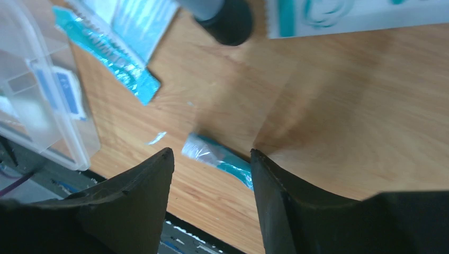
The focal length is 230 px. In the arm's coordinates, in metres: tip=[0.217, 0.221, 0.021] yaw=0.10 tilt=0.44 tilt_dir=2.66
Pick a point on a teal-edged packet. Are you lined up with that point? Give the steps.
Teal-edged packet: at (201, 149)
Where the gripper would land: (217, 146)
Error right in the picture ≈ -0.011 m
Error up in the picture ≈ -0.005 m
Picture right, in the arm's axes = (cos(yaw), sin(yaw)) = (cos(0.10), sin(0.10)) = (0.995, 0.100)
Picture up, in the arm's axes = (-sin(yaw), cos(yaw)) = (-0.100, 0.995)
Move = error right × picture right + error up × picture up = -0.011 × (0.995, 0.100) + (-0.005) × (-0.100, 0.995) = (-0.010, -0.006) m
Target = tip + move = (0.217, 0.221) + (-0.010, -0.006) = (0.207, 0.215) m
Length of the move = √((-0.010)² + (-0.006)²) = 0.012 m
Lined up (within 0.02 m)? 0.012 < 0.02, so yes
